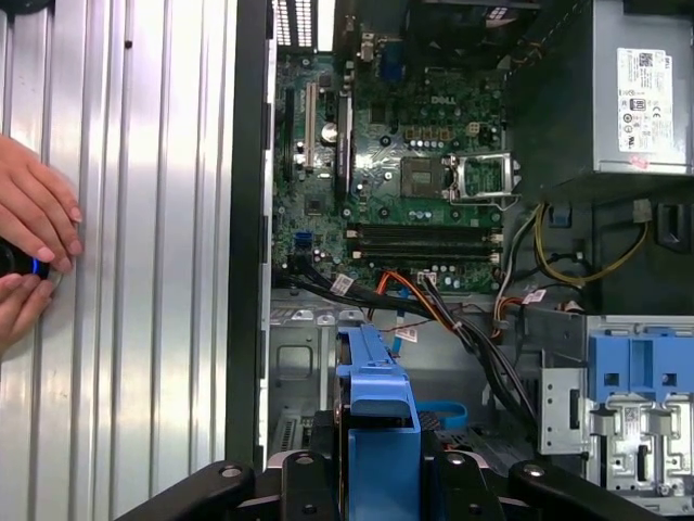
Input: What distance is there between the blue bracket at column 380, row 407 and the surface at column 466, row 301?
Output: approx. 35.2 centimeters
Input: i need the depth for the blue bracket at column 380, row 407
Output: approx. 12.2 centimeters
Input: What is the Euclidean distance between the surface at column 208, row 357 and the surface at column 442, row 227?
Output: approx. 27.8 centimeters
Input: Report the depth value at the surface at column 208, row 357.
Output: approx. 44.8 centimeters
